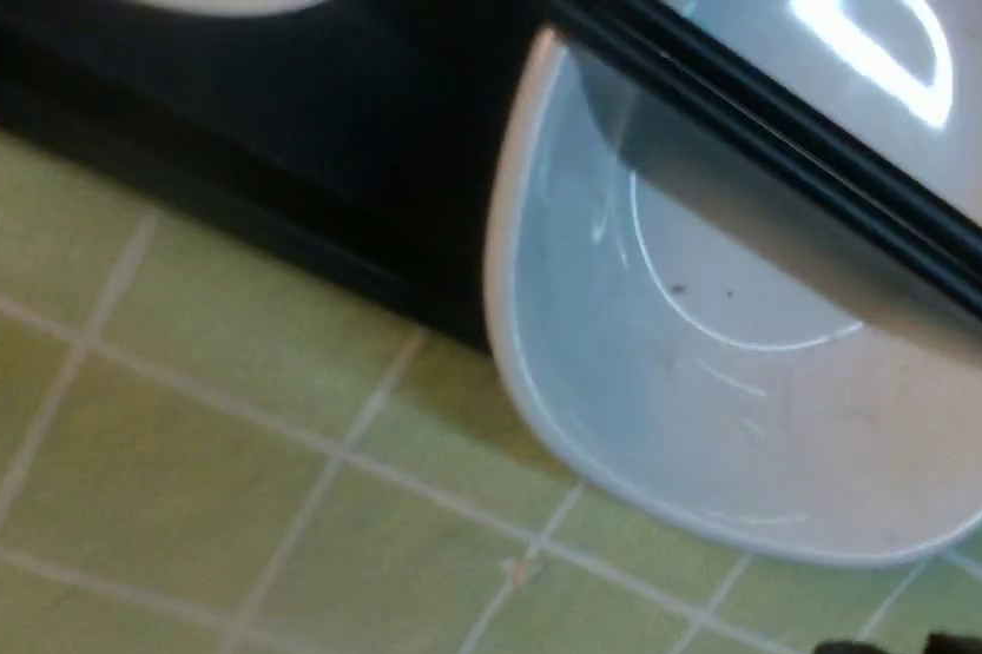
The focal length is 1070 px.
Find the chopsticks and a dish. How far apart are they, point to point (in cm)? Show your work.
Chopsticks: pixel (871, 205), depth ~ 18.5 cm
Dish: pixel (742, 389), depth ~ 20.5 cm
Difference in the image plane ~ 3.6 cm
Depth difference = 20.5 - 18.5 = 2.0 cm
Distance = sqrt(difference in the image plane**2 + depth difference**2) = sqrt(3.6**2 + 2.0**2) = 4.1 cm
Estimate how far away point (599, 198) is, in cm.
18.1
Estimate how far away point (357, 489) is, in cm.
19.9
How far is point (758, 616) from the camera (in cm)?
24.4
